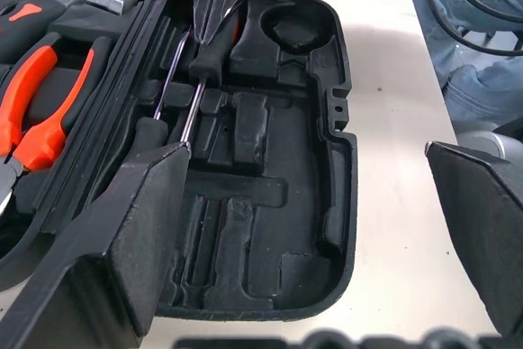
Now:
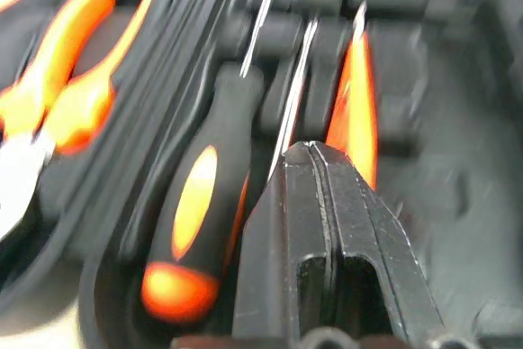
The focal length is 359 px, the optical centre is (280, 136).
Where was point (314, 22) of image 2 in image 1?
[202, 86]
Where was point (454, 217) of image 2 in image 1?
[277, 208]
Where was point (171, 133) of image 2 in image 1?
[107, 159]
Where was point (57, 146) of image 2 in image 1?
[24, 166]
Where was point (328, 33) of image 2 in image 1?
[212, 94]
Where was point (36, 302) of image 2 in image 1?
[21, 262]
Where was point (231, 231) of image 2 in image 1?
hidden
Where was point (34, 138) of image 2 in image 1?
[7, 159]
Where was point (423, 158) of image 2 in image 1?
[264, 174]
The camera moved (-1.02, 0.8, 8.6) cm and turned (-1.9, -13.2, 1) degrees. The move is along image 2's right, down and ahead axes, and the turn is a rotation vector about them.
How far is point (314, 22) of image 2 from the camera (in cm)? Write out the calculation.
Same point in image 1: (202, 86)
Lens distortion: small
With the camera's turn undone = (202, 86) rotated by (1.9, 13.2, -1) degrees = (285, 76)
Disparity in y = 76 − 22 = 54 px
Pixels from centre = 76 − 136 = -60 px
Depth = (focal length × move down − pixels from centre × move ahead) / disparity = (359 × 0.8 − (-60) × 8.6) / 54 = (287.2 − (-516)) / 54 = 803.2 / 54 = 14.9 cm
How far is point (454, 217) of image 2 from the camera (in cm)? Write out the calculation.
Same point in image 1: (277, 208)
Lens distortion: small
With the camera's turn undone = (277, 208) rotated by (1.9, 13.2, -1) degrees = (362, 197)
Disparity in x = 362 − 454 = -92 px
Pixels from centre = 362 − 280 = 82 px
Depth = (focal length × move right − pixels from centre × move ahead) / disparity = (359 × (-1.02) − 82 × 8.6) / (-92) = (-366.18 − 705.2) / (-92) = -1071.38 / (-92) = 11.6 cm
